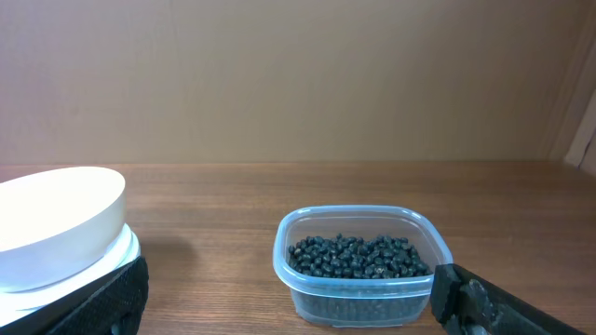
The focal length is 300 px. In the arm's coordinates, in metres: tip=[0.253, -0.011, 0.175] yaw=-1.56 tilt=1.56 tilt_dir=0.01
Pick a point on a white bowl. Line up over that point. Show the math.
White bowl: at (62, 204)
Where the gripper would land: below the picture
Error right in the picture ≈ -0.300 m
Error up in the picture ≈ 0.250 m
Picture right, in the arm's axes = (cos(yaw), sin(yaw)) = (cos(-1.56), sin(-1.56)) = (0.011, -1.000)
Picture up, in the arm's axes = (-sin(yaw), cos(yaw)) = (1.000, 0.011)
Move = error right · picture right + error up · picture up = -0.300 · (0.011, -1.000) + 0.250 · (1.000, 0.011) = (0.247, 0.303) m
Target = tip + move = (0.253, -0.011) + (0.247, 0.303) = (0.500, 0.292) m
Distance to move = √(0.247² + 0.303²) = 0.391 m
Lined up to begin with (within 0.02 m)? 0.391 ≥ 0.02, so no
